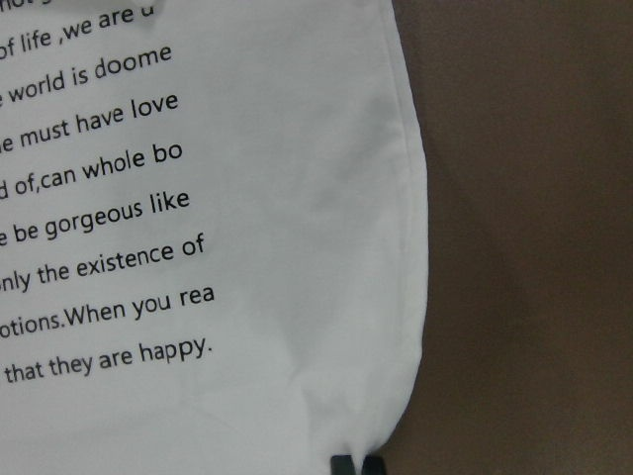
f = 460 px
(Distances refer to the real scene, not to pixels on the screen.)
Prompt: how far point (382, 442) from point (377, 382)
Response: approximately 2.5 centimeters

Prompt: Say the depth of point (253, 147).
Response: approximately 20.5 centimeters

Prompt: I need to know if point (382, 442) is closer than 30 centimeters to the camera. (yes/no)
Response: yes

Prompt: Point (223, 101) — depth?
Response: approximately 20.7 centimeters

Prompt: Less than 24 centimeters between the lens and point (552, 279)? (yes/no)
Response: yes

Prompt: If I'm looking through this camera, how far away is point (377, 382)?
Response: approximately 19.2 centimeters

Prompt: Could you tell me how far apart point (552, 279) and point (296, 254) really are?
Response: approximately 10.8 centimeters

Prompt: Looking at this photo, what's the depth of point (296, 254)?
Response: approximately 20.3 centimeters

